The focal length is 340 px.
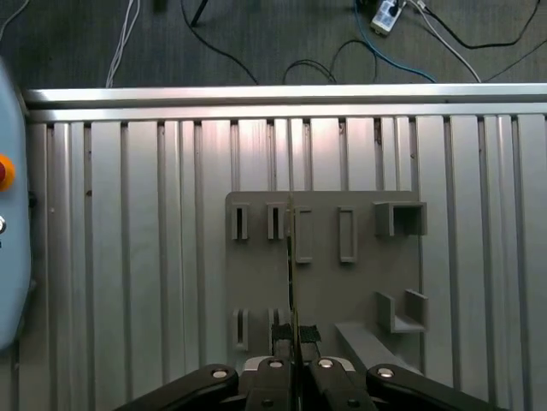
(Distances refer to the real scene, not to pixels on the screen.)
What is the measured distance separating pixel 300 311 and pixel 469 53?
134.4 cm

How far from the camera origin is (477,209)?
376 millimetres

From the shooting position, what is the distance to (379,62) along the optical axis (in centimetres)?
123.3

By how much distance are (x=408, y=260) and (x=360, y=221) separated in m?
0.068

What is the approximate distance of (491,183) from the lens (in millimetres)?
378

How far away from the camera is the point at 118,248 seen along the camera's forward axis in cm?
36.2

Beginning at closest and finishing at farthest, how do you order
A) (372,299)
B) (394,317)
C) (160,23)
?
(394,317)
(372,299)
(160,23)

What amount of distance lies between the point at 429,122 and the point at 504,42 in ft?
4.122

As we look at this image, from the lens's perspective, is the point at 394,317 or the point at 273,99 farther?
the point at 273,99

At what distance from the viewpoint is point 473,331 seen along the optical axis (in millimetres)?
372

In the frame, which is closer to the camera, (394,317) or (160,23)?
(394,317)

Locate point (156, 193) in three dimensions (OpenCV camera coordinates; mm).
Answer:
(-124, -18, 366)

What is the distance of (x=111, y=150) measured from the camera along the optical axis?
14.41 inches

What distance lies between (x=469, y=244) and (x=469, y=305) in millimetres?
67

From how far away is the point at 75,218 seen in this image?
0.362 meters

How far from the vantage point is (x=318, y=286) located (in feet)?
1.184

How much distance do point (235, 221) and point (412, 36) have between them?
124.7 centimetres

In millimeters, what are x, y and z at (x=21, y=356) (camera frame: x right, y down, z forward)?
(-264, 154, 354)

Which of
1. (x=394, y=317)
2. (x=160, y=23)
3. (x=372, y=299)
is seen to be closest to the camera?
(x=394, y=317)

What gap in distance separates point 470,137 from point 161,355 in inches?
16.43

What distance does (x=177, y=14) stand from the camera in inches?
47.75

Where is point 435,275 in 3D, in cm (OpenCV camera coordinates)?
(18.0, 7.1, 37.2)
